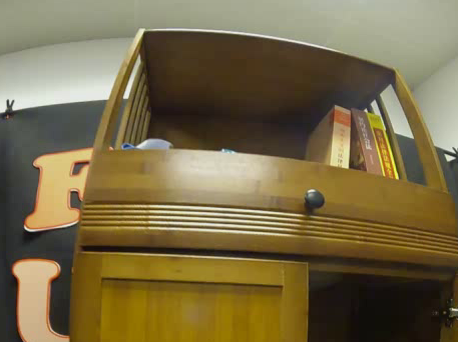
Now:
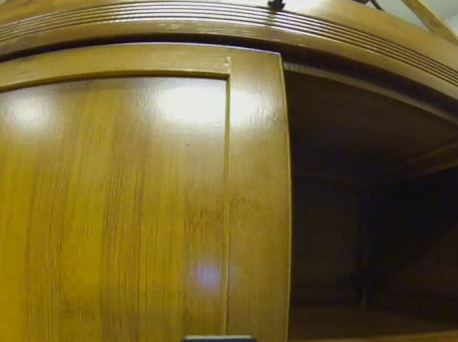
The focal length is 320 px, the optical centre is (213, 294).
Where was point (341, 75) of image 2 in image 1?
[337, 265]
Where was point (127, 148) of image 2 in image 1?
[240, 330]
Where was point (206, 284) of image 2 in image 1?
out of view
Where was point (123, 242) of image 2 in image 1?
out of view
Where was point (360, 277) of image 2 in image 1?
out of view
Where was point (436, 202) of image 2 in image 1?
[402, 303]
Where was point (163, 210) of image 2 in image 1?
out of view
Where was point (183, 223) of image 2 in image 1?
out of view
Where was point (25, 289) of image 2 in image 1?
out of view
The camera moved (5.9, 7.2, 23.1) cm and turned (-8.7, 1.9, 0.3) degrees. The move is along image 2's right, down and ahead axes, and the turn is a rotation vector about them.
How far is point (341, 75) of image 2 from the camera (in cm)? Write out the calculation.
Match in image 1: (337, 265)
Lens distortion: too large to triangulate
Depth ~ 16.3 cm
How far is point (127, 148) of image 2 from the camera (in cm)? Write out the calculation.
Match in image 1: (240, 330)
Lens distortion: too large to triangulate
Depth ~ 13.6 cm
